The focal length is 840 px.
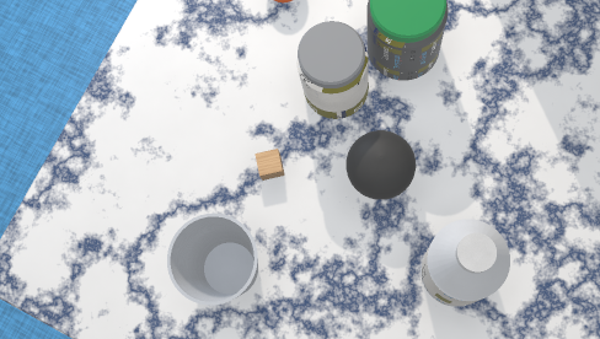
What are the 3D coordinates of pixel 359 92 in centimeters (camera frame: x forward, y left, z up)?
(79.0, -5.6, 7.3)

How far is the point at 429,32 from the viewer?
2.416 feet

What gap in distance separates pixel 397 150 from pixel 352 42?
0.358ft

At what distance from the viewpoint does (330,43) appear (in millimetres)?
746

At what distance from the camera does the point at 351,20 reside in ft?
2.849

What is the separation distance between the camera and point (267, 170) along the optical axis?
0.819 meters

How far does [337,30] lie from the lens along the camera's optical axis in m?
0.748

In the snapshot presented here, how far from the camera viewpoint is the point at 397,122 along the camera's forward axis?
0.842 metres

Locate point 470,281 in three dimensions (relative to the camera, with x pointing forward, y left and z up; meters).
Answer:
(0.666, -0.135, -0.089)

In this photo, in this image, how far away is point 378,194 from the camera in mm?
782

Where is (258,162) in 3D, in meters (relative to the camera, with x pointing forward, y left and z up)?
(0.822, 0.040, 0.007)

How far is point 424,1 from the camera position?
29.10 inches

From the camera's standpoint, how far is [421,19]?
73.6cm
